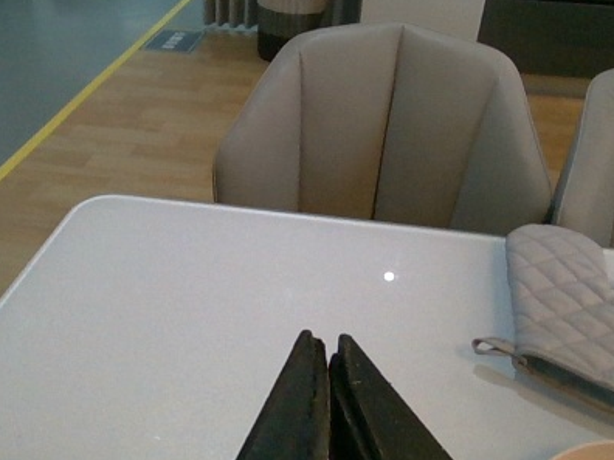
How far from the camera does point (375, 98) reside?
0.857 m

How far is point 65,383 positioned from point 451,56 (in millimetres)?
620

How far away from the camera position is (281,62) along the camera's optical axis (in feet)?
2.708

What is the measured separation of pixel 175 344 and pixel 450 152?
480 mm

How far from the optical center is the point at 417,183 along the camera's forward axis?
89.0 centimetres

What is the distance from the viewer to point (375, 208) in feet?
3.036

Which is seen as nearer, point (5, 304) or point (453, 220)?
point (5, 304)

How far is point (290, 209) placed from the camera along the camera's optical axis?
35.18 inches

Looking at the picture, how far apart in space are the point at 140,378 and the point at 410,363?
0.243 m

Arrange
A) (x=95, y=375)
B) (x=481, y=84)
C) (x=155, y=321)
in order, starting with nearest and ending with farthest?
(x=95, y=375) < (x=155, y=321) < (x=481, y=84)

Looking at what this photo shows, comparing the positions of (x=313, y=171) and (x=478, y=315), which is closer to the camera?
(x=478, y=315)

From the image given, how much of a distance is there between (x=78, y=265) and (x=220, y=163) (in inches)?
9.41

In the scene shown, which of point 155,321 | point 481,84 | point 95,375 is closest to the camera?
point 95,375

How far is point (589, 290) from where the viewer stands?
0.633m

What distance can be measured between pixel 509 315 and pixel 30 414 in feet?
1.503

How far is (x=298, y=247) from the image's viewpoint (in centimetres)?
73.1

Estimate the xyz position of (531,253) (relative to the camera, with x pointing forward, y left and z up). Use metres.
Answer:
(0.675, -0.238, -0.025)

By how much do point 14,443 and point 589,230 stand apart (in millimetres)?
706

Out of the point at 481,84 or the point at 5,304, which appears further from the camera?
the point at 481,84

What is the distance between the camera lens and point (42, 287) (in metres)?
0.634

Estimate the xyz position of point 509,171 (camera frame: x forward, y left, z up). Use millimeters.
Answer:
(823, -263, 77)

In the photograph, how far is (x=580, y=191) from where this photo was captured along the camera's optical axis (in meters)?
0.807

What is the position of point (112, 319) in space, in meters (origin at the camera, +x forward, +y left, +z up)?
(0.599, 0.192, -0.089)
